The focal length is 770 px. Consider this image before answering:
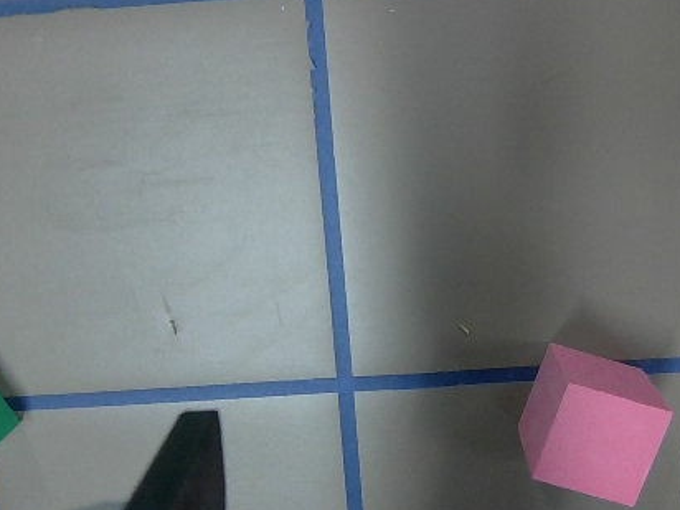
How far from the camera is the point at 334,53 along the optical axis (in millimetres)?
428

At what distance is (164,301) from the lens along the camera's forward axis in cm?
47.3

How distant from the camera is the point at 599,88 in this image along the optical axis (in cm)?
41.9

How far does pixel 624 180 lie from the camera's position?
1.410 feet

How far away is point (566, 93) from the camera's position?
421 mm

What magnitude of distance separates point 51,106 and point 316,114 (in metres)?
0.150

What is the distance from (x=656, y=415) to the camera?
0.397m

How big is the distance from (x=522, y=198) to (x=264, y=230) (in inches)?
5.93

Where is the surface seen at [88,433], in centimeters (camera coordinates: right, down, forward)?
(-15.7, 11.1, 49.8)

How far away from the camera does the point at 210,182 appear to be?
453 millimetres

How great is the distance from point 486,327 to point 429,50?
0.542 ft

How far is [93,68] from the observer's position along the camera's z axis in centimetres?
44.3

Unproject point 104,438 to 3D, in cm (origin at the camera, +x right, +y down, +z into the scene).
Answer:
(-14.6, 11.5, 49.8)

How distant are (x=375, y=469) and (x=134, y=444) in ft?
0.498

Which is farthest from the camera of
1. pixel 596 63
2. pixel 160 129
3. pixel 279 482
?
pixel 279 482

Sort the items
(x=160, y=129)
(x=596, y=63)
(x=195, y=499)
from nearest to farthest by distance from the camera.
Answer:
(x=195, y=499), (x=596, y=63), (x=160, y=129)

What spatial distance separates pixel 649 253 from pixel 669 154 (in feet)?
0.191

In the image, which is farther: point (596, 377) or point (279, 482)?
point (279, 482)

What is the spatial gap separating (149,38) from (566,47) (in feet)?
0.760

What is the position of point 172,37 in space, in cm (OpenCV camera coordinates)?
(-9.3, -12.1, 43.5)

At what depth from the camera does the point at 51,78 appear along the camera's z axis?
0.447 m

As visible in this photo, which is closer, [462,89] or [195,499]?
[195,499]

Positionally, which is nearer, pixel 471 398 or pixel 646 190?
pixel 646 190
